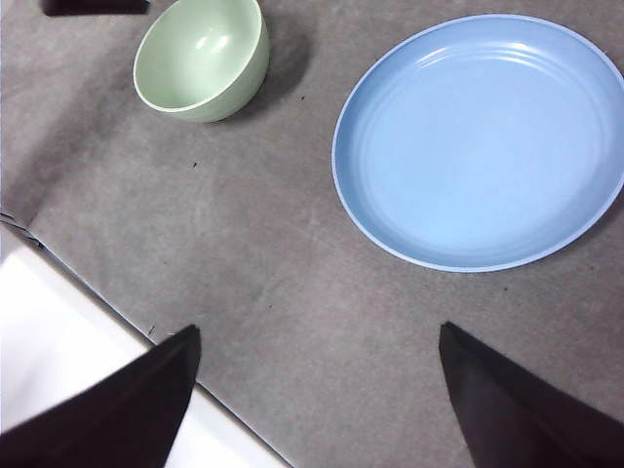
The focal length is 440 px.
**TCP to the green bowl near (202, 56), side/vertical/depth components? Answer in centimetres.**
left: 12.5cm, up: 7.7cm, forward: 40.4cm

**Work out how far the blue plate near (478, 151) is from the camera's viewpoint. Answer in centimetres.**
32.9cm

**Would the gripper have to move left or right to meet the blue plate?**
right

